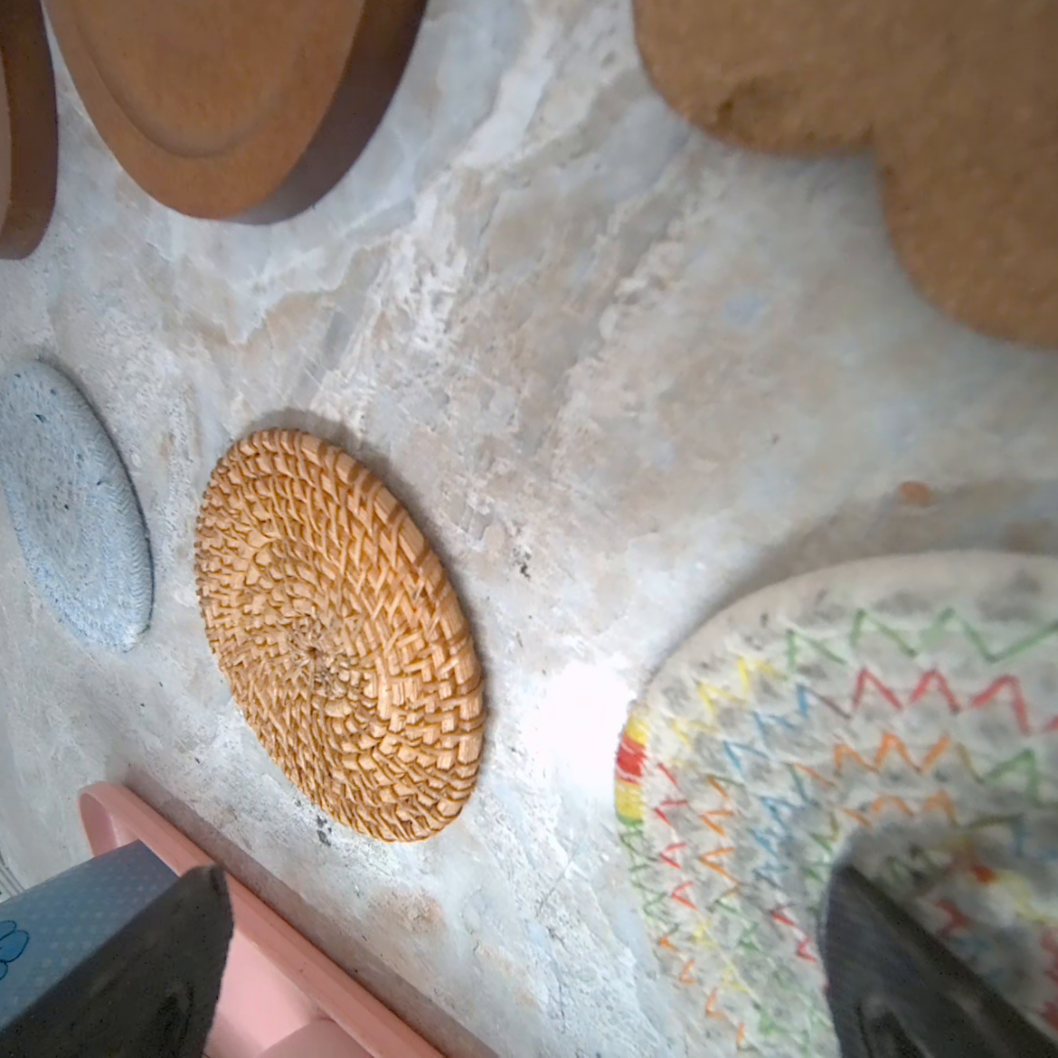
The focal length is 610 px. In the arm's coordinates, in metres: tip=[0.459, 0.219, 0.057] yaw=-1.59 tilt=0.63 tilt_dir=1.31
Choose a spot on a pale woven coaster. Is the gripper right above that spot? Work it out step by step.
Pale woven coaster: at (988, 724)
Spot straight below the gripper: (607, 774)
Error right in the picture: about 0.055 m
Error up in the picture: about 0.034 m
Picture right, in the arm's axes = (cos(yaw), sin(yaw)) = (cos(-1.59), sin(-1.59)) = (-0.019, -1.000)
Picture up, in the arm's axes = (-sin(yaw), cos(yaw)) = (1.000, -0.019)
Move = error right * picture right + error up * picture up = 0.055 * (-0.019, -1.000) + 0.034 * (1.000, -0.019) = (0.033, -0.056) m
Target = tip + move = (0.459, 0.219) + (0.033, -0.056) = (0.492, 0.163) m
Length of the move = sqrt(0.033^2 + (-0.056)^2) = 0.065 m
Lined up (within 0.02 m)? 0.065 >= 0.02, so no
